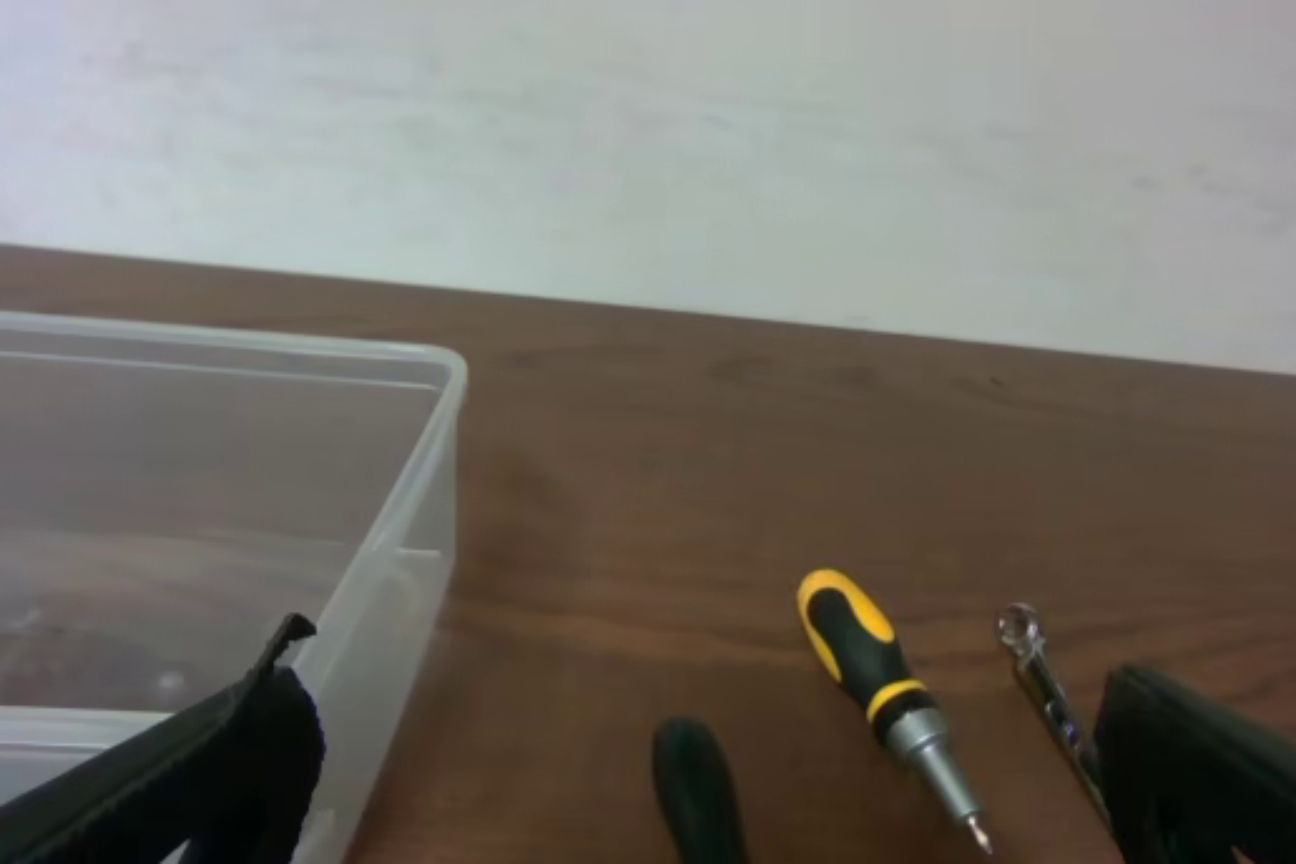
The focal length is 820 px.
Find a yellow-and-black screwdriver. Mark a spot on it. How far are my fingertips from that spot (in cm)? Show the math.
Where the fingertips would meet: at (696, 735), depth ≈ 9.5 cm
Yellow-and-black screwdriver: at (847, 626), depth ≈ 31.2 cm
Ahead = object depth - fingertip depth = 31.2 - 9.5 = 21.7 cm
Right of the fingertips ≈ 5.7 cm
Down from the fingertips ≈ 3.8 cm
Total distance = √(ahead² + right² + down²) = √(21.7² + 5.7² + 3.8²) = 22.8 cm
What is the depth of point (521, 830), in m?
0.258
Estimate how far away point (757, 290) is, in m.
0.599
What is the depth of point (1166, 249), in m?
0.575
